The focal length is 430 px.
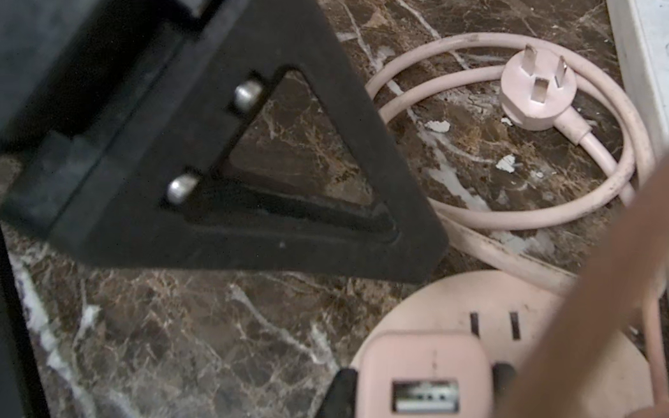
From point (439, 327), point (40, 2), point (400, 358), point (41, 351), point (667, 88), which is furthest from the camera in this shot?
point (41, 351)

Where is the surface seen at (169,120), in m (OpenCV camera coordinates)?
(-0.029, -0.016, 0.084)

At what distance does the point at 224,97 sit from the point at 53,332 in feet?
0.487

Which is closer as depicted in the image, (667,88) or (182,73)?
(182,73)

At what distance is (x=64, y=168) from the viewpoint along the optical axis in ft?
0.283

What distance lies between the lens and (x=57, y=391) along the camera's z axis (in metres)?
0.184

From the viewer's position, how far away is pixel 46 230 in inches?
3.51

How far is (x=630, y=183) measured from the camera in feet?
0.545

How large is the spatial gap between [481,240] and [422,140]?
3.03 inches

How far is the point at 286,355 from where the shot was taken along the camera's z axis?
17.2 cm

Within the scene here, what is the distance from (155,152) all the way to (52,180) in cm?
1.7

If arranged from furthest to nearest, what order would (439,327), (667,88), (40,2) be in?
(667,88) > (439,327) > (40,2)

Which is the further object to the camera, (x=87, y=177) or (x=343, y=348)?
(x=343, y=348)

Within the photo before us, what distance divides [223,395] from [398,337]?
0.102 metres

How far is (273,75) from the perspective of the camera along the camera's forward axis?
0.287 ft

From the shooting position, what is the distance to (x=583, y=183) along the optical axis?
17.8cm

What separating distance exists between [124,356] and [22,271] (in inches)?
2.45

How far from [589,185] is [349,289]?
115mm

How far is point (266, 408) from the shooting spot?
16.5cm

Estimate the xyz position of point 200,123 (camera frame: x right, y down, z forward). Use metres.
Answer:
(-0.024, -0.016, 0.087)

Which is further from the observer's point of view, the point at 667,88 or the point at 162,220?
the point at 667,88

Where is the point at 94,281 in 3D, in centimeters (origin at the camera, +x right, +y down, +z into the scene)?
(-9.3, 2.5, 20.2)

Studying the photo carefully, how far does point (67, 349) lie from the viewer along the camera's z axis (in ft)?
0.625
